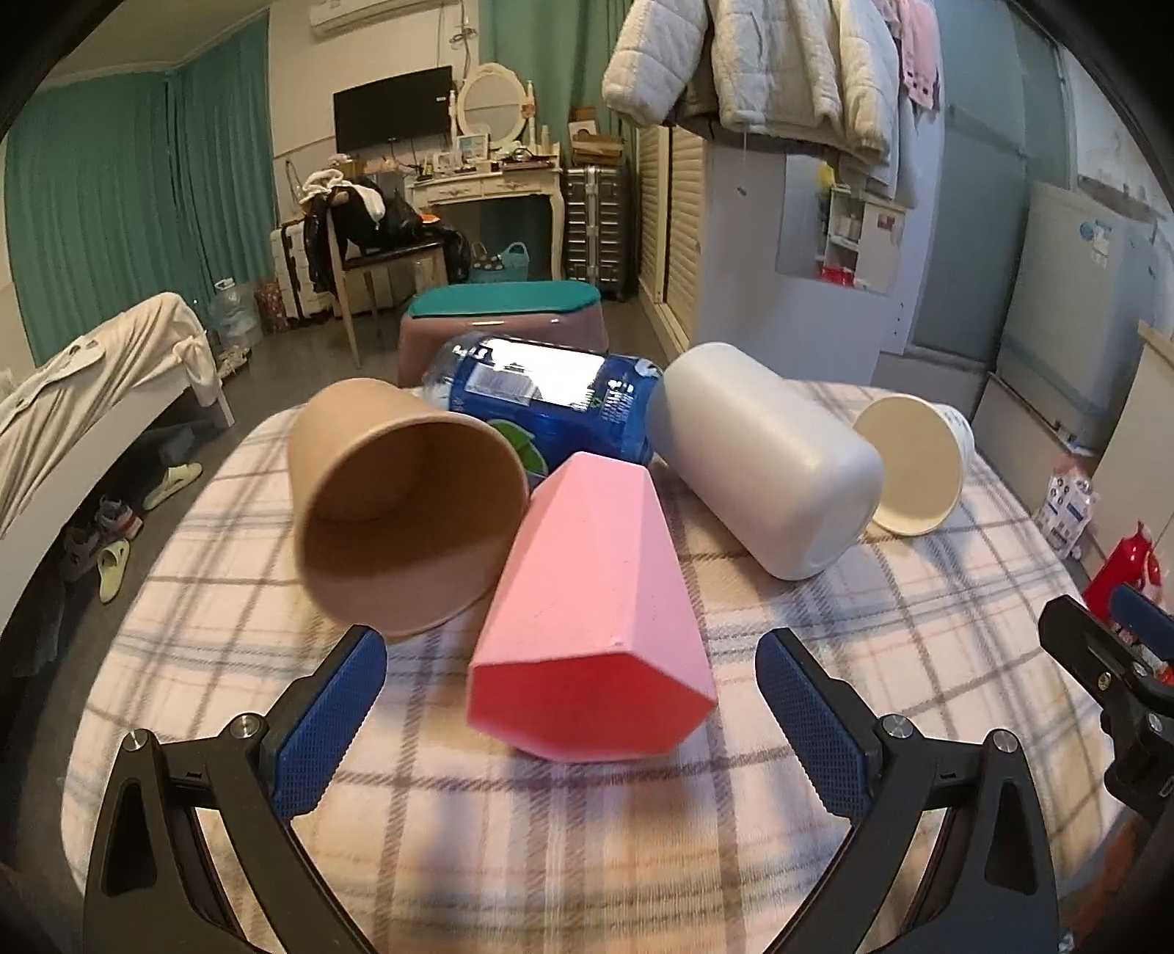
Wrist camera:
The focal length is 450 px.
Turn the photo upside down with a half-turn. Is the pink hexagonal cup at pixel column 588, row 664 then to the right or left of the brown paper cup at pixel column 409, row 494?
left
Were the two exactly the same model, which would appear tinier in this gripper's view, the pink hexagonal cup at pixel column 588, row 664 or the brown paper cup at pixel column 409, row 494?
the brown paper cup
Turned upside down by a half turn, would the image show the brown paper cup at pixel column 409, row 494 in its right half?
yes
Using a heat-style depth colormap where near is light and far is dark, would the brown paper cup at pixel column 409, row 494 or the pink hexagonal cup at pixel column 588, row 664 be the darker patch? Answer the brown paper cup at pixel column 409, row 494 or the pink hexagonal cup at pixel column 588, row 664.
the brown paper cup
